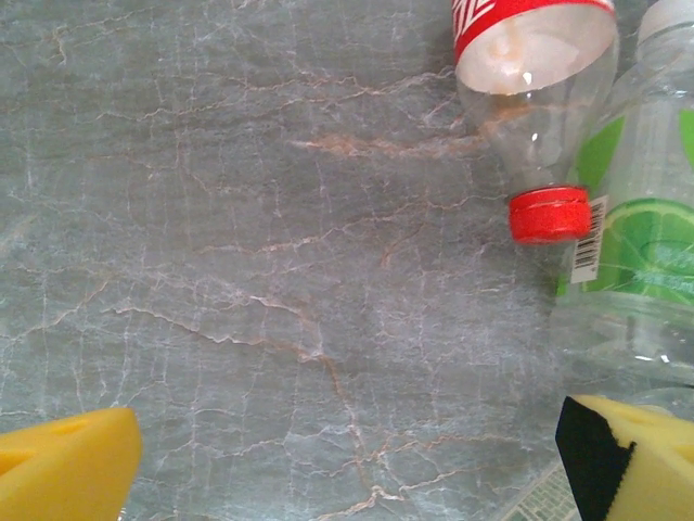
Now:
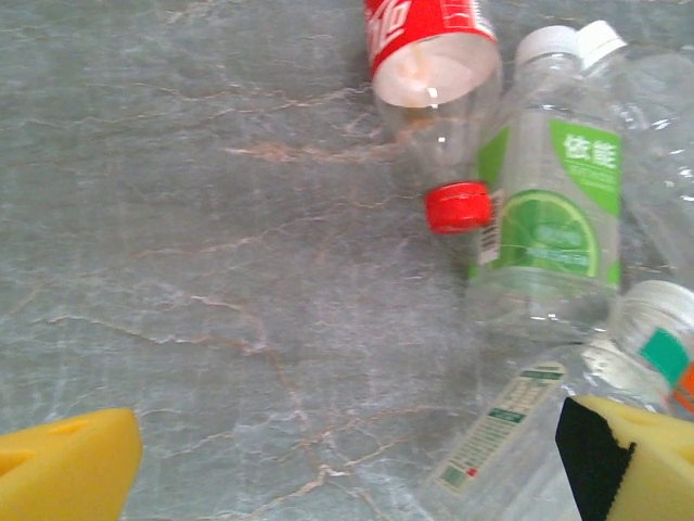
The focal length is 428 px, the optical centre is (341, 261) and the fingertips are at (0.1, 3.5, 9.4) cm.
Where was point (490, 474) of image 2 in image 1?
out of view
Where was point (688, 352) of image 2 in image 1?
out of view
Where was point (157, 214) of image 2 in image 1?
[221, 209]
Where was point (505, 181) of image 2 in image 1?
[612, 186]
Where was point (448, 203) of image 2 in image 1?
[538, 211]
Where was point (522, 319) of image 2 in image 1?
[622, 355]
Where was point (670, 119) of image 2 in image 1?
out of view
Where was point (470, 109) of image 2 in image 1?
[572, 95]
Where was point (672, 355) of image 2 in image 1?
out of view
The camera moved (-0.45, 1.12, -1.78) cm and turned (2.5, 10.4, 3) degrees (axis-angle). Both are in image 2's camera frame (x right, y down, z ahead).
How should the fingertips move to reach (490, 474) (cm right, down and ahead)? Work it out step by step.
Match in image 1: out of view, so can't triangulate
Depth by eye ≈ 18.1 cm
Right of the camera = (x - centre x) × depth / focal length = (490 - 341) × 18.1 / 428 = 6.3 cm
Down from the camera = (y - centre y) × depth / focal length = (474 - 261) × 18.1 / 428 = 9.0 cm
Offset = (right, down, depth) - fingertips = (6.3, 9.0, 18.1) - (0.1, 3.5, 9.4) = (6.2, 5.5, 8.7) cm
If I closed now, would that point be between the fingertips? no
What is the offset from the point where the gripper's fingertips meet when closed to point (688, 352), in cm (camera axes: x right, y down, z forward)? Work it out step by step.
Match in image 1: out of view, so can't triangulate
Depth by eye ≈ 19.5 cm
Right of the camera ≈ 16.0 cm
Down from the camera ≈ 4.2 cm
Offset = (right, down, depth) - fingertips = (16.0, 4.2, 19.5) - (0.1, 3.5, 9.4) = (15.9, 0.7, 10.1) cm
If I closed now, would that point be between the fingertips? no
